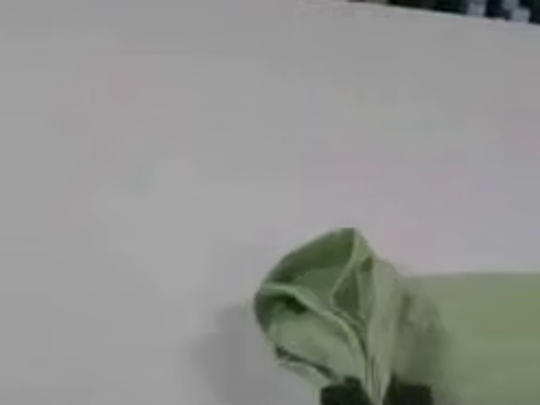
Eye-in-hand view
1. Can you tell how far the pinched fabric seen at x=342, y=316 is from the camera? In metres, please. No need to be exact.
0.26 m
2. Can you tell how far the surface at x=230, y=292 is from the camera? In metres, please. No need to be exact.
0.27 m
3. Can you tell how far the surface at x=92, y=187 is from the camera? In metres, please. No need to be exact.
0.32 m
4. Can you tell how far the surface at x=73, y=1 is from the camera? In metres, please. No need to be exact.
0.48 m
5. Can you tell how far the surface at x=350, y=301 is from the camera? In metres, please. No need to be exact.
0.27 m
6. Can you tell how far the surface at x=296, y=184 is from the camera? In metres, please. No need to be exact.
0.33 m
